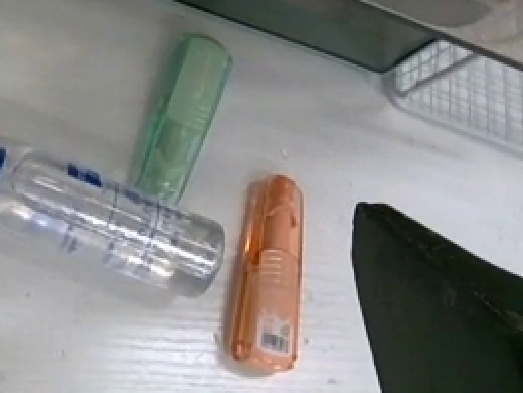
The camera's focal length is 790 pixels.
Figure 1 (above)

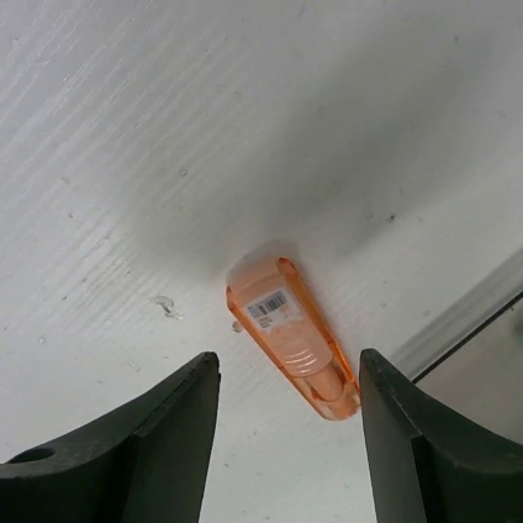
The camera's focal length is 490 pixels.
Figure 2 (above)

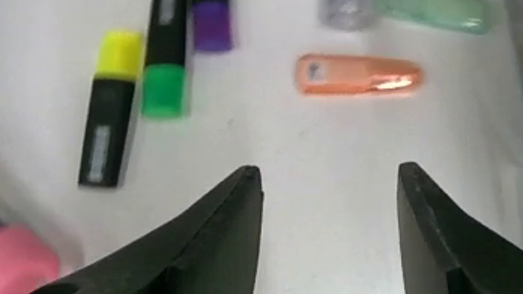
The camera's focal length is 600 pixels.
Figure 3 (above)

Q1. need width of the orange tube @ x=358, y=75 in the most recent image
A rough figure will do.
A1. About 0.03m

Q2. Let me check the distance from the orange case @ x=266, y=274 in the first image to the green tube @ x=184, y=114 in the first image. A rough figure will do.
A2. About 0.08m

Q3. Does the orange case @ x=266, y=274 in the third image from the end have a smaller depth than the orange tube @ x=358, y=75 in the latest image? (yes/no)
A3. Yes

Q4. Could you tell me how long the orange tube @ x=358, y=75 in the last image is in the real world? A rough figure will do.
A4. About 0.09m

